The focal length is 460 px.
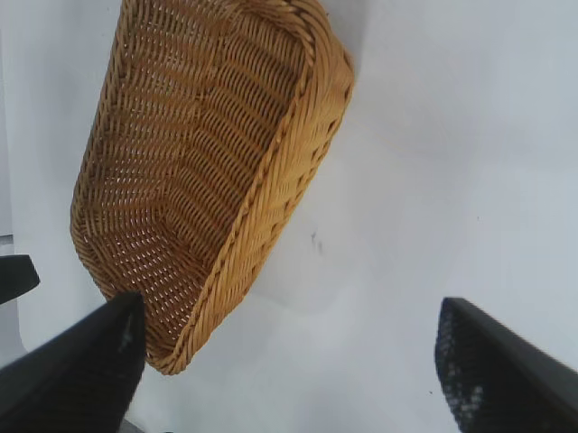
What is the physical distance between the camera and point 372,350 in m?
0.32

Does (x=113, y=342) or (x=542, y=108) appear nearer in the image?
(x=113, y=342)

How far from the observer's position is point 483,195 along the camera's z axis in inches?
10.65

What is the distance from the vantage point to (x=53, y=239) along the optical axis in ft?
1.94

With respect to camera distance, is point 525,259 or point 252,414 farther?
point 252,414

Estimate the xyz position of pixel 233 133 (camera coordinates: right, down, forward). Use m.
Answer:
(-0.048, -0.060, 0.381)

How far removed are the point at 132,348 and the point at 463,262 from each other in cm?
22.0

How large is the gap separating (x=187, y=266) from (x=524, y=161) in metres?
0.28

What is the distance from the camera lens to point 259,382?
38.9 centimetres

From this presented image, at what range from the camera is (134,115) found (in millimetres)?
371

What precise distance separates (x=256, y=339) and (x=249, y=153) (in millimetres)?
155

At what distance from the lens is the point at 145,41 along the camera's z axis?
0.35 meters

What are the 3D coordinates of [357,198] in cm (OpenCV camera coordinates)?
(4.5, -0.6, 32.0)

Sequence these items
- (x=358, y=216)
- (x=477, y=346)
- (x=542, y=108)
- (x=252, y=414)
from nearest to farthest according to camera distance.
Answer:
(x=477, y=346), (x=542, y=108), (x=358, y=216), (x=252, y=414)

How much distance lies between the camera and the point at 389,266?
30.8 centimetres

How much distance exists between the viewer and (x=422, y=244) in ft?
0.97

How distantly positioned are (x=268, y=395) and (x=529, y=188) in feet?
0.84
